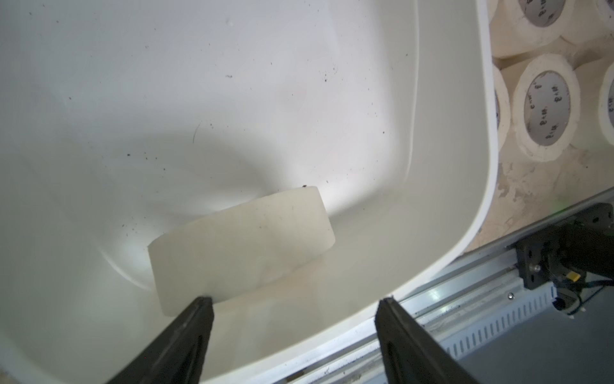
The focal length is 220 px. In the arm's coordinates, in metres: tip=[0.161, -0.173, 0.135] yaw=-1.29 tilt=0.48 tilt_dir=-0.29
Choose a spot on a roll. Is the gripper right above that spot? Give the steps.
Roll: pixel (540, 80)
Where the gripper would land: (265, 234)
Offset right in the picture ~ 0.327 m
Offset up in the picture ~ 0.156 m
Picture right, in the arm's axes = (cos(yaw), sin(yaw)) = (cos(-1.29), sin(-1.29)) = (0.277, -0.961)
Picture up, in the arm's axes = (-sin(yaw), cos(yaw)) = (0.961, 0.277)
Move = offset right * picture right + offset up * picture up = 0.327 * (0.277, -0.961) + 0.156 * (0.961, 0.277) = (0.240, -0.271) m
Goal = tip + move = (0.161, -0.173) + (0.240, -0.271) = (0.401, -0.444) m
Distance to move = sqrt(0.240**2 + (-0.271)**2) = 0.362 m
Lined up (within 0.02 m)? 0.362 >= 0.02, so no
